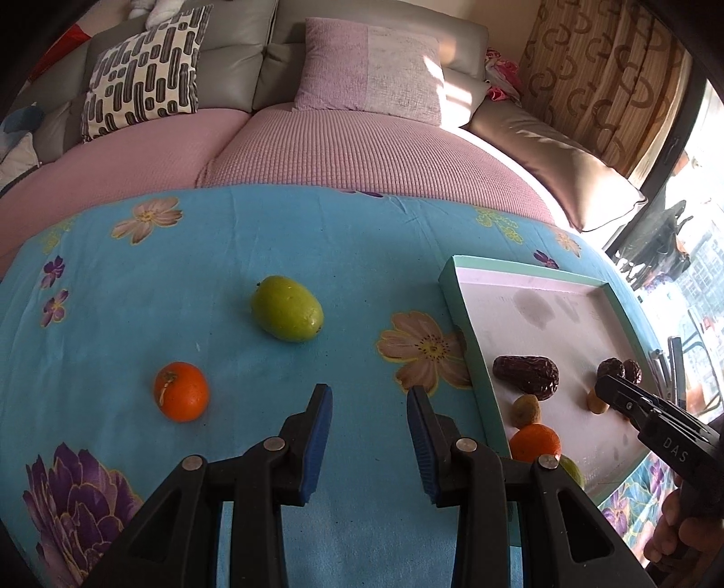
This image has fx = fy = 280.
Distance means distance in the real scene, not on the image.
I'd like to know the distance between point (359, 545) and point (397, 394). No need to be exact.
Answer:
10 cm
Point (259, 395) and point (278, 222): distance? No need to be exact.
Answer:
17 cm
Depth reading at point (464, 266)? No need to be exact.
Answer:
23 cm
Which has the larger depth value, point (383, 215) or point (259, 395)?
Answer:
Point (383, 215)
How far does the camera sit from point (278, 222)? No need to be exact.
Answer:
25 cm
